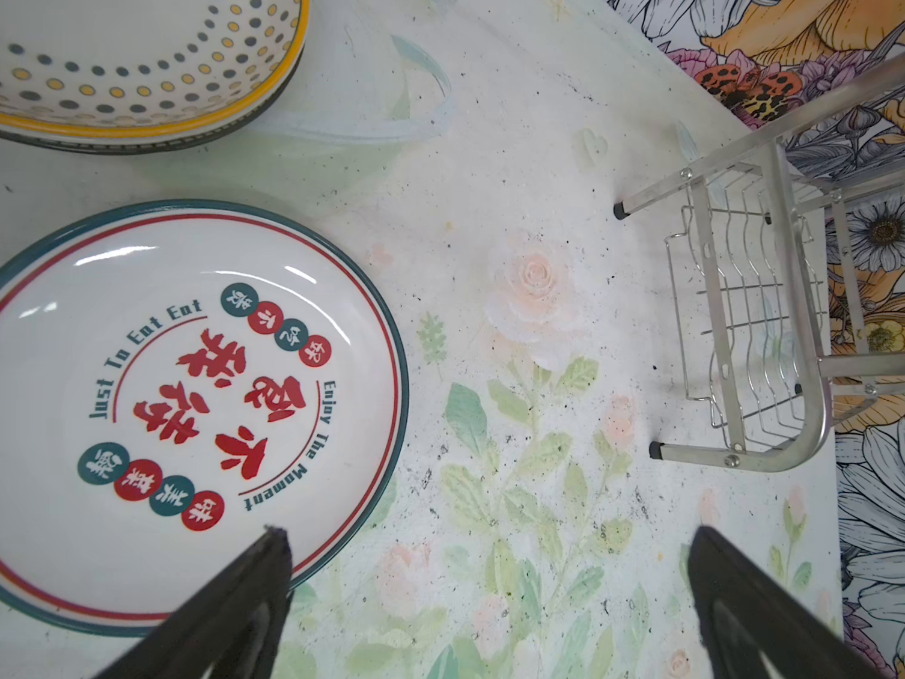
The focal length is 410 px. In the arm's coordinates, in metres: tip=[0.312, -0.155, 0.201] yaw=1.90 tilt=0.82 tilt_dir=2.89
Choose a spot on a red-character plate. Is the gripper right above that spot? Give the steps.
Red-character plate: pixel (168, 372)
Going straight down, the gripper lands at: (341, 466)
Error right in the picture ≈ -0.088 m
Error up in the picture ≈ 0.049 m
Picture right, in the arm's axes = (cos(yaw), sin(yaw)) = (cos(1.90), sin(1.90)) = (-0.323, 0.946)
Picture up, in the arm's axes = (-sin(yaw), cos(yaw)) = (-0.946, -0.323)
Move = error right × picture right + error up × picture up = -0.088 × (-0.323, 0.946) + 0.049 × (-0.946, -0.323) = (-0.018, -0.099) m
Goal = tip + move = (0.312, -0.155) + (-0.018, -0.099) = (0.294, -0.254) m
Distance to move = √((-0.018)² + (-0.099)²) = 0.101 m
Lined up (within 0.02 m)? 0.101 ≥ 0.02, so no
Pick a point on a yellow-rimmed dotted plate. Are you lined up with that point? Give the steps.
Yellow-rimmed dotted plate: pixel (72, 62)
Going straight down, the gripper lands at: (341, 466)
Error right in the picture ≈ -0.136 m
Error up in the picture ≈ 0.182 m
Picture right, in the arm's axes = (cos(yaw), sin(yaw)) = (cos(1.90), sin(1.90)) = (-0.323, 0.946)
Picture up, in the arm's axes = (-sin(yaw), cos(yaw)) = (-0.946, -0.323)
Move = error right × picture right + error up × picture up = -0.136 × (-0.323, 0.946) + 0.182 × (-0.946, -0.323) = (-0.128, -0.187) m
Goal = tip + move = (0.312, -0.155) + (-0.128, -0.187) = (0.184, -0.342) m
Distance to move = √((-0.128)² + (-0.187)²) = 0.227 m
Lined up (within 0.02 m)? 0.227 ≥ 0.02, so no
